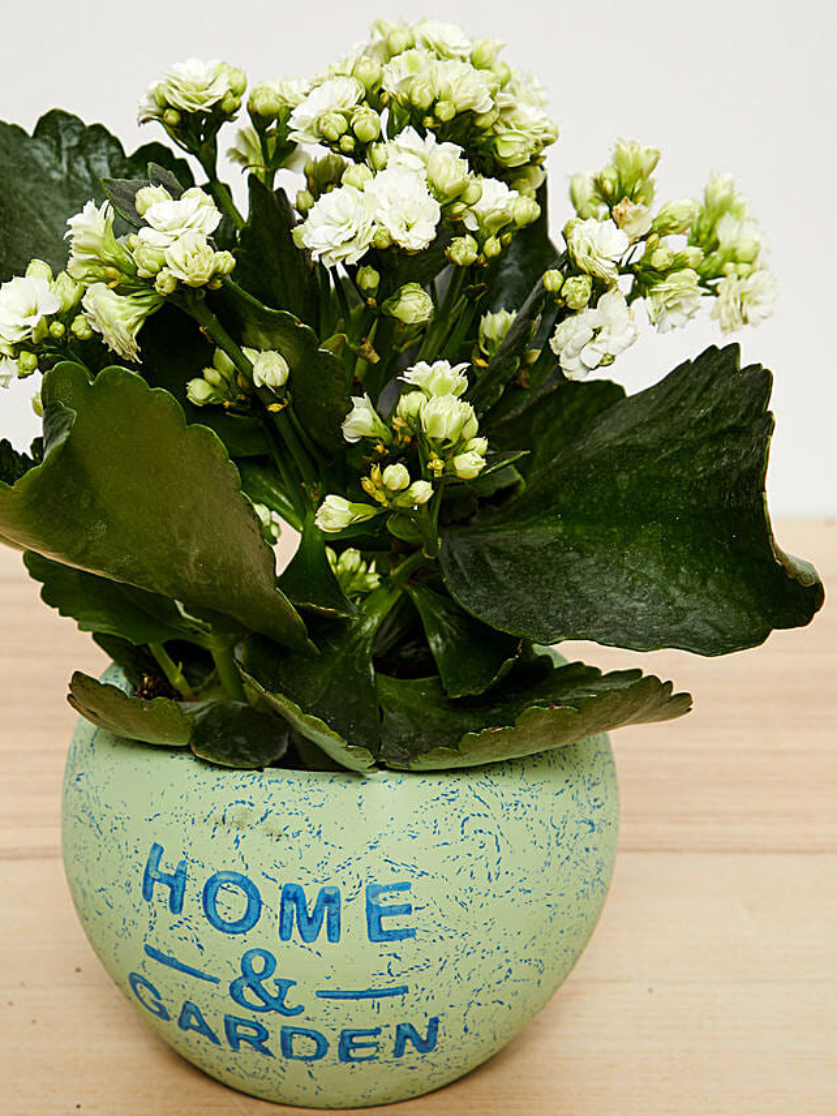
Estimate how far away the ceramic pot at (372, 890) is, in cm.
50.2
